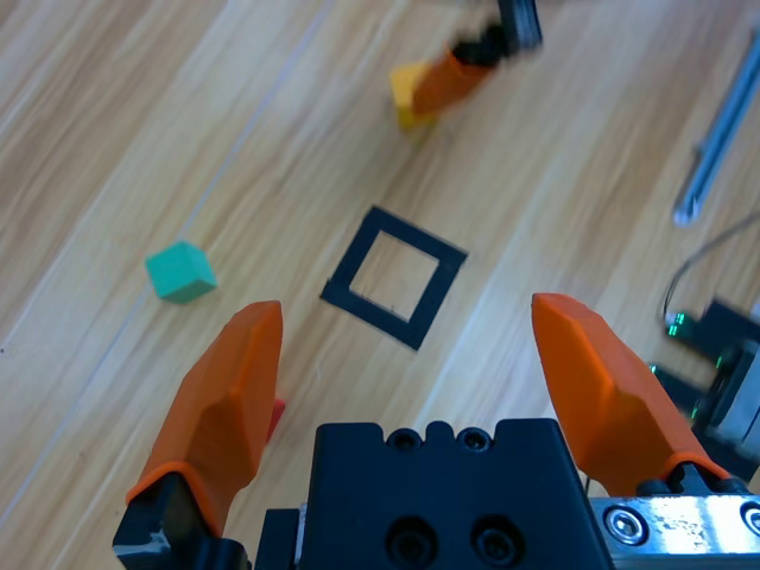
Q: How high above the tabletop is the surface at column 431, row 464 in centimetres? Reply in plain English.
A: Measured up from the tabletop, the surface at column 431, row 464 is at 34.3 cm.
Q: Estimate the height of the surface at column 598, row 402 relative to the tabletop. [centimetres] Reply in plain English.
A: Measured up from the tabletop, the surface at column 598, row 402 is at 31.1 cm.
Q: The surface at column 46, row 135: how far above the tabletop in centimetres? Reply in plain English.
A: Measured up from the tabletop, the surface at column 46, row 135 is at 0.0 cm.
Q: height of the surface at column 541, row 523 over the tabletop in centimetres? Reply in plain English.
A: The surface at column 541, row 523 is 35.0 cm above the tabletop.
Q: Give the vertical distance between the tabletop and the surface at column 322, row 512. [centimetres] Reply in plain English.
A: Relative to the tabletop, the height of the surface at column 322, row 512 is 35.0 cm.
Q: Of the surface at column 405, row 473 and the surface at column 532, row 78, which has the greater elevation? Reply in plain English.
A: Of the surface at column 405, row 473 and the surface at column 532, row 78, the surface at column 405, row 473 is higher.
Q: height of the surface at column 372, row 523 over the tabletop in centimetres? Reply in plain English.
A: Measured up from the tabletop, the surface at column 372, row 523 is at 35.1 cm.
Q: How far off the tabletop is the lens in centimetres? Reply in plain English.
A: The camera is 42.1 cm above the tabletop.
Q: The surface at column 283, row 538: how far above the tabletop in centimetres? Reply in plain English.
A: Measured up from the tabletop, the surface at column 283, row 538 is at 34.5 cm.
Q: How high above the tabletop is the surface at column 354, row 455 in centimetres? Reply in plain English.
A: Measured up from the tabletop, the surface at column 354, row 455 is at 34.2 cm.
